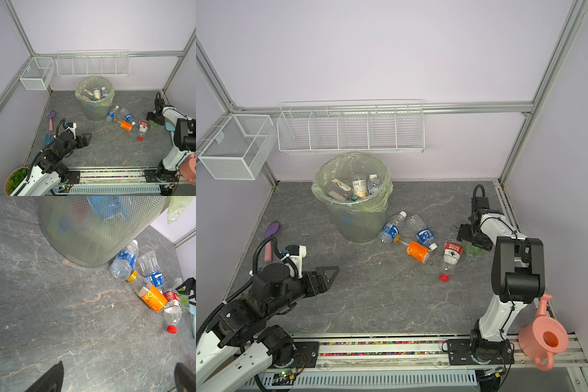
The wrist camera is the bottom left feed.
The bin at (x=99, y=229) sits 0.22 m from the gripper's fingertips.
